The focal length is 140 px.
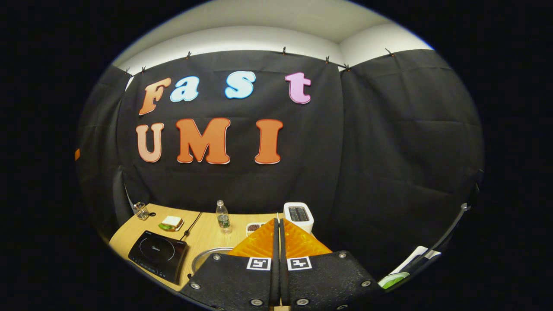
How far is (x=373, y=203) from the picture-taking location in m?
0.61

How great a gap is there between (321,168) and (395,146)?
52.1 cm

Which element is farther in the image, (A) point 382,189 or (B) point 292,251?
(A) point 382,189

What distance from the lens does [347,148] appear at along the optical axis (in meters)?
0.91

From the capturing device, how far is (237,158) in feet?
2.58

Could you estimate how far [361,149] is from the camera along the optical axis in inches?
30.56

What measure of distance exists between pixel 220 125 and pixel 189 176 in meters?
0.41

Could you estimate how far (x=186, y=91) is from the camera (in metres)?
0.62

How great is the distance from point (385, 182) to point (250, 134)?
2.701 feet

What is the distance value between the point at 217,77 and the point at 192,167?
64.5 cm

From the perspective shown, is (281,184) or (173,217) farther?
(281,184)

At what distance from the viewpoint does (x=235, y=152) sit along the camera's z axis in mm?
775

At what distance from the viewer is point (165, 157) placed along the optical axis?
0.67 metres

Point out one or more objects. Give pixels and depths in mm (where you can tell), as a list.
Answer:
- white toaster [298,213]
- sandwich [171,223]: 498 mm
- chair [456,220]
- cable [186,233]
- black induction cooktop [157,255]
- wooden table [207,235]: 530 mm

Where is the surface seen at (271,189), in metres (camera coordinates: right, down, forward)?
(-0.038, 0.227, 0.882)

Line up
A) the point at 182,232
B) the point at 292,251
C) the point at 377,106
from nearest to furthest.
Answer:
1. the point at 292,251
2. the point at 182,232
3. the point at 377,106

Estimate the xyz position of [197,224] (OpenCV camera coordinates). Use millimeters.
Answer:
(-448, 420, 604)

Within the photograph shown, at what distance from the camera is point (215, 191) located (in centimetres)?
79.6
